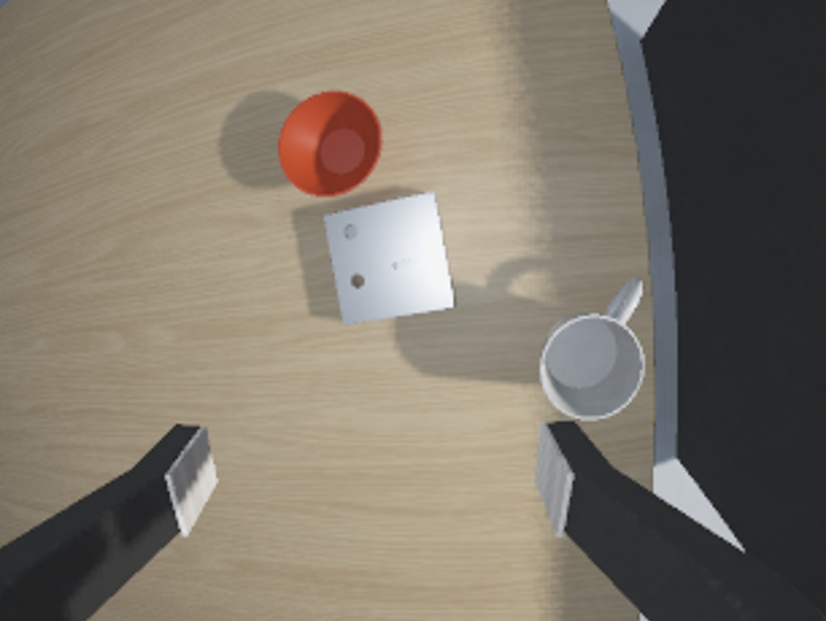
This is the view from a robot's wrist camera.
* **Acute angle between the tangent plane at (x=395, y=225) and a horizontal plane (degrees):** 0°
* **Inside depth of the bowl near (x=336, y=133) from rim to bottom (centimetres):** 3.6 centimetres
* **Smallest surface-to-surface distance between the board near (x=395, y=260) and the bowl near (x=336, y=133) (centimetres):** 1.8 centimetres
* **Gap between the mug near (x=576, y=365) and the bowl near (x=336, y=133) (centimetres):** 18.7 centimetres
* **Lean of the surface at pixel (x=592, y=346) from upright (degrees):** 90°
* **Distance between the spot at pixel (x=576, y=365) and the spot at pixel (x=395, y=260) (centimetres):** 17.7 centimetres
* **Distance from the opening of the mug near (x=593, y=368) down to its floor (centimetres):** 6.2 centimetres
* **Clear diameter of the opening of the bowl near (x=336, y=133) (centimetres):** 8.7 centimetres
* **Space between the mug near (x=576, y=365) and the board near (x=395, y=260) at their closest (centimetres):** 7.9 centimetres
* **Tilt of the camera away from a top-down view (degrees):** 12°
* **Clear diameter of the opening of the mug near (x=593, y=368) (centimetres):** 7.5 centimetres
